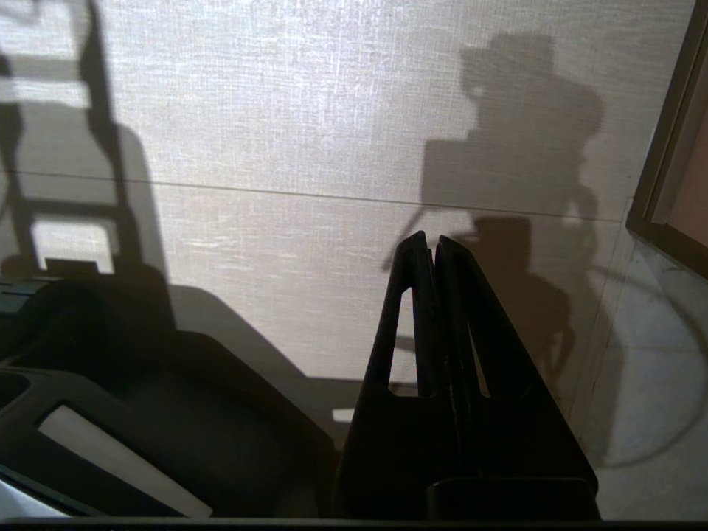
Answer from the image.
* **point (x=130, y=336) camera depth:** 51.0 centimeters
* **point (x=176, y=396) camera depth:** 46.2 centimeters
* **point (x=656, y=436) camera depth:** 49.5 centimeters
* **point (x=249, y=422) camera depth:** 48.2 centimeters
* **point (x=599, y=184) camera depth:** 39.9 centimeters
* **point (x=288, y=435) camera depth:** 50.5 centimeters
